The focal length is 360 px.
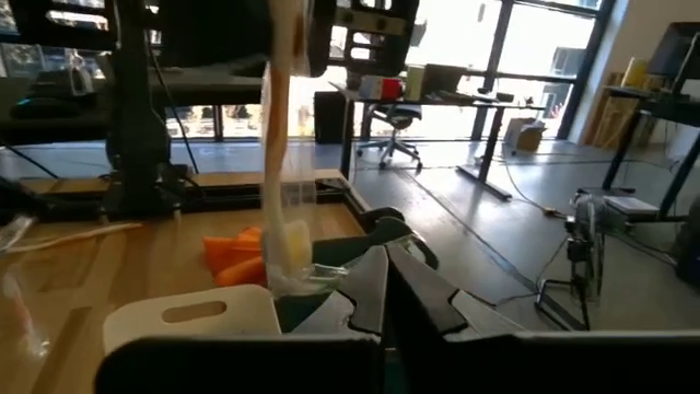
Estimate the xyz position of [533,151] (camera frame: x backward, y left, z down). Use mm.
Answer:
(-4384, -2184, -560)

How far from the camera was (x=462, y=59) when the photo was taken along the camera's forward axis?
401.4cm

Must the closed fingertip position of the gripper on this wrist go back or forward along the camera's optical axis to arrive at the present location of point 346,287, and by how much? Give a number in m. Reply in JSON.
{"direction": "back", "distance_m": 0.034}

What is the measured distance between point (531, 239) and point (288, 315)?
242.2 centimetres

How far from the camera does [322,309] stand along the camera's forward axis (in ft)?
0.217

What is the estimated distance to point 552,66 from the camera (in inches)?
175.06

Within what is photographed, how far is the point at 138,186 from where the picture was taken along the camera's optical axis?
23.21 inches

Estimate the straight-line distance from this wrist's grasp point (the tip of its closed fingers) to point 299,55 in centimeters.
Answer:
7.5

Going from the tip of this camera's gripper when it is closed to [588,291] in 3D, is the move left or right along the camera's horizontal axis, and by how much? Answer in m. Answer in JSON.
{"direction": "right", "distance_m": 0.982}

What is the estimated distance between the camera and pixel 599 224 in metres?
1.665

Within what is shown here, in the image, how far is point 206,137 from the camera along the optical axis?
3.430 meters

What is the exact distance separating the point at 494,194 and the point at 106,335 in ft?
10.229

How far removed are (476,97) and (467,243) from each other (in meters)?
1.088

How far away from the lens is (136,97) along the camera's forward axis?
0.529 metres

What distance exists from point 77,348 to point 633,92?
328.3cm

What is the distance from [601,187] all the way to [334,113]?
2.688 metres

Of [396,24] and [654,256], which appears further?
[654,256]

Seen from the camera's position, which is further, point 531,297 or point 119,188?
point 531,297

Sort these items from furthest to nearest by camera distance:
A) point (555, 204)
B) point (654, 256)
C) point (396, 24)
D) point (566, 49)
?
point (566, 49)
point (555, 204)
point (654, 256)
point (396, 24)

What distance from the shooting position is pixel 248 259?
47.4 cm

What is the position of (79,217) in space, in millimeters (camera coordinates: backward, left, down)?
(-564, 446, 33)

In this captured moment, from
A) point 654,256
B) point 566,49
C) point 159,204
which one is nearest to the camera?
point 159,204

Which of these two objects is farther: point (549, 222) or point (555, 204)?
point (555, 204)

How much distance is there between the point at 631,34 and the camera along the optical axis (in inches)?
165.52

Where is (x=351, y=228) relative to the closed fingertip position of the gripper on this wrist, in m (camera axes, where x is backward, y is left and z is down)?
(-0.529, 0.020, 0.038)

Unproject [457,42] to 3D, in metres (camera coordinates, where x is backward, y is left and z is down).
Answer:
(-3.920, -1.116, -1.715)

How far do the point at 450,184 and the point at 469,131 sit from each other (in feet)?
4.368
